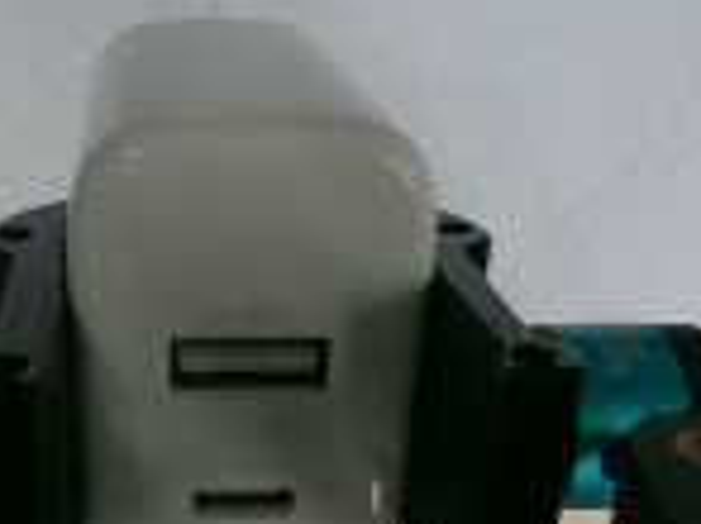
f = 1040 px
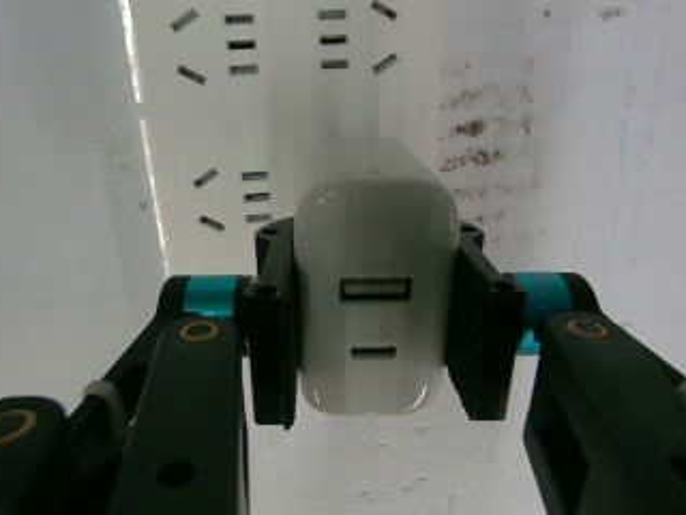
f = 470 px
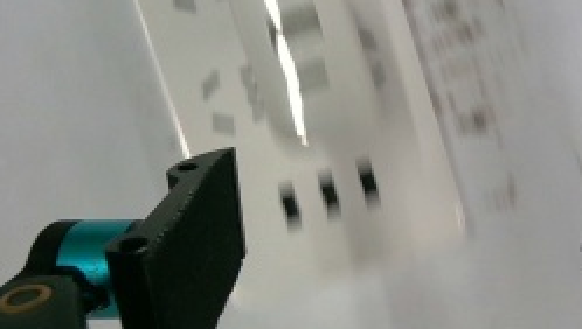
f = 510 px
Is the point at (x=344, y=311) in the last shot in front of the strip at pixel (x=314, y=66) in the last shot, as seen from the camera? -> No
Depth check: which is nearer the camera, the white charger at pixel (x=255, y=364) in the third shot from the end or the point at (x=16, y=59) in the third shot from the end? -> white charger at pixel (x=255, y=364) in the third shot from the end
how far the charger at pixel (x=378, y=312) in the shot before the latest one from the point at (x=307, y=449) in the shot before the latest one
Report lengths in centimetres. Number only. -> 13.4
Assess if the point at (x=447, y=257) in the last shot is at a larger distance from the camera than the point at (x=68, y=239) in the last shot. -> Yes
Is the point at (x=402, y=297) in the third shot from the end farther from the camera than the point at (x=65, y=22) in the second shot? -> No
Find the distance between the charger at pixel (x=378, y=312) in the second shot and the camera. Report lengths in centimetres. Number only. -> 9.5
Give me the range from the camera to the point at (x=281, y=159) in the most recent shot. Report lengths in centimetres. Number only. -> 17.7
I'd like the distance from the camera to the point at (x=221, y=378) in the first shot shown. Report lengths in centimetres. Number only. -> 9.4
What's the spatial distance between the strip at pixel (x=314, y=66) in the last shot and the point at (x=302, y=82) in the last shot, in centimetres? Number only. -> 0.7
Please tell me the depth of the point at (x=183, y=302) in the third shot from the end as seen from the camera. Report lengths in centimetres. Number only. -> 9.1
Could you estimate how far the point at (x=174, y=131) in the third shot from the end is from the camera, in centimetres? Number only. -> 8.7
